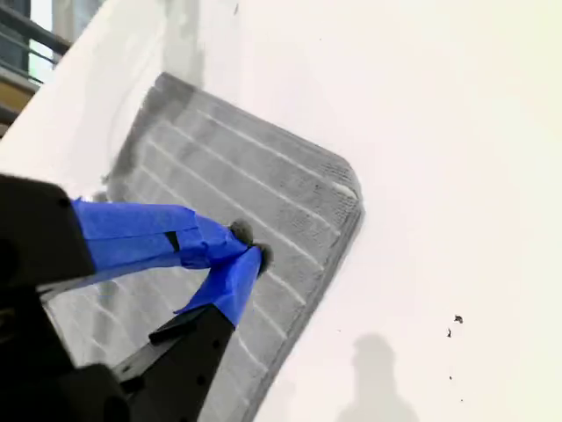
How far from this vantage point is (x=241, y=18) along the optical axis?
0.39 metres

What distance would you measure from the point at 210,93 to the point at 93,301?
238mm

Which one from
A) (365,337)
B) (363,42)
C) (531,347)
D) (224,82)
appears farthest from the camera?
(224,82)

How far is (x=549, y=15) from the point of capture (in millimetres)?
210

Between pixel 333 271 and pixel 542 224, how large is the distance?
11.4 centimetres

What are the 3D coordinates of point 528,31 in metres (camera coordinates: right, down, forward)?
(0.132, -0.097, 0.215)

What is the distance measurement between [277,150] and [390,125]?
9.1 centimetres

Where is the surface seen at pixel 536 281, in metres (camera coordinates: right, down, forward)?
(0.116, 0.033, 0.184)

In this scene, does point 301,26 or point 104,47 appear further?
point 104,47

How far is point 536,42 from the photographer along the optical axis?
0.21 meters

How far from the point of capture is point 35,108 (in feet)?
2.42

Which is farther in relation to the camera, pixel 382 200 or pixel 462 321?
pixel 382 200

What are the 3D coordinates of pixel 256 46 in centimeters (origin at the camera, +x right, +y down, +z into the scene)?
(-2.5, -15.0, 36.3)

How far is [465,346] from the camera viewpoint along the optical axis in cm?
19.5

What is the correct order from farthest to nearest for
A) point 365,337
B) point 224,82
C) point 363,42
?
point 224,82 > point 363,42 > point 365,337

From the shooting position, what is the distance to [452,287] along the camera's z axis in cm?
20.5

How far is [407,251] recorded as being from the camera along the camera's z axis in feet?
0.74

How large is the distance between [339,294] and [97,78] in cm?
51.5

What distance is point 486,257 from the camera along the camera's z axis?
0.654 ft

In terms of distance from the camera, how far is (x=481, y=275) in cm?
19.8

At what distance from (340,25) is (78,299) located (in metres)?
0.37

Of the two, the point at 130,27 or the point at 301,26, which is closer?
the point at 301,26

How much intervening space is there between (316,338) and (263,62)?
23.6cm
